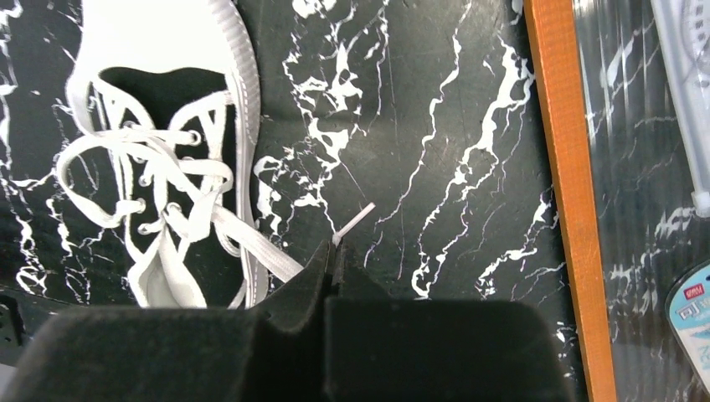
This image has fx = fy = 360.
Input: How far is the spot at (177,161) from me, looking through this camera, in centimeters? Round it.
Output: Approximately 20 centimeters.
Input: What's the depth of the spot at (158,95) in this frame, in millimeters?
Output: Approximately 220 millimeters.
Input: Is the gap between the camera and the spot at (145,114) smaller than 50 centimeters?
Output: Yes.
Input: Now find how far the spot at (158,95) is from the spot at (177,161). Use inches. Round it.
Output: Approximately 2 inches.
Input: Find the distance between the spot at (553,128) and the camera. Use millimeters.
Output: Approximately 204 millimeters.
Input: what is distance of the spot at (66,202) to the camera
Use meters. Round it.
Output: Approximately 0.29 meters.
